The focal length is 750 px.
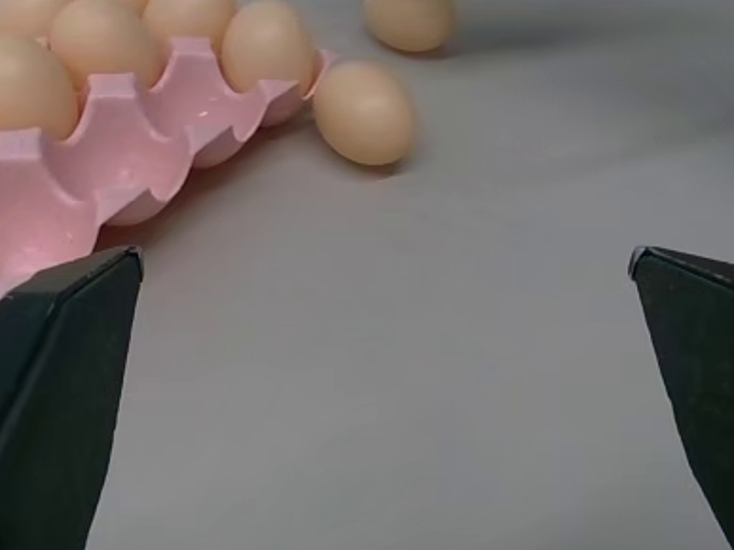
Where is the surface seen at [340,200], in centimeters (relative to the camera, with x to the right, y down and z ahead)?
(-1.1, -2.9, 28.6)

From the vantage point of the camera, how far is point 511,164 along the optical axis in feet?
1.032

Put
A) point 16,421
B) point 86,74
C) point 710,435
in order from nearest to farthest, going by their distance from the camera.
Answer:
point 16,421 → point 710,435 → point 86,74

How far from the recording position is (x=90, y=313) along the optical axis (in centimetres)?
7.9

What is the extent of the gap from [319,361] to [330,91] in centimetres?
11.9

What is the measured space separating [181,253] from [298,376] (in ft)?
0.215

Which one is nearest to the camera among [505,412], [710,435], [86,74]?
[710,435]

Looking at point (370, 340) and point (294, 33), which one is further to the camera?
point (294, 33)

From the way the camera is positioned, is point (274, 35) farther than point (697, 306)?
Yes

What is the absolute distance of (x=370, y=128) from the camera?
0.285 meters

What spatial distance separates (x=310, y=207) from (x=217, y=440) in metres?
0.105

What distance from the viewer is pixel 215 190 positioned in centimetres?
28.1

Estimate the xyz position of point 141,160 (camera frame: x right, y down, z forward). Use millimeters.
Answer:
(-81, -41, 260)

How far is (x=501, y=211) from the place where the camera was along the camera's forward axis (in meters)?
0.291

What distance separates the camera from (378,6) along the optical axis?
0.367m

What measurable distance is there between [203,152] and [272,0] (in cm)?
8.7

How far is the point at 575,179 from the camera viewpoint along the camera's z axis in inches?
12.28

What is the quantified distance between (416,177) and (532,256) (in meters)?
0.058

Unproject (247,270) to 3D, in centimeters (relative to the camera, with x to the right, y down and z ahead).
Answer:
(-4.1, -0.2, 25.3)

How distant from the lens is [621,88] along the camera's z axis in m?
0.373

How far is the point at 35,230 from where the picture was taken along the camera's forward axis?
0.231m

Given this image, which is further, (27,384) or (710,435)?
(710,435)
